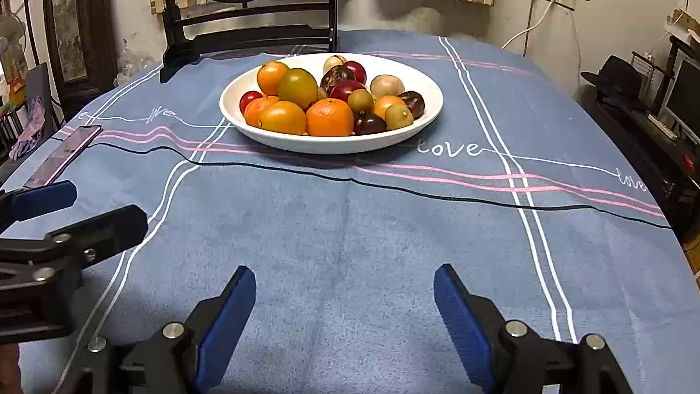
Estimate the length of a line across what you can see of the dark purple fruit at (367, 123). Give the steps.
Actual size ≈ 2.8 cm
Edges: (354, 123), (385, 123)
Apparent size = 385 - 354 = 31 px
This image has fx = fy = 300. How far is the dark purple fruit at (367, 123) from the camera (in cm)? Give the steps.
Distance from the camera = focal length · actual size / apparent size = 300 · 2.8 / 31 = 27.1 cm
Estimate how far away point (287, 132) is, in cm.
24.8
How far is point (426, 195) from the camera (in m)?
0.231
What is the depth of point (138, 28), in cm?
109.1
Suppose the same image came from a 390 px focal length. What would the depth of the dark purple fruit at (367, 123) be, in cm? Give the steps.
Distance from the camera = focal length · actual size / apparent size = 390 · 2.8 / 31 = 35.2 cm
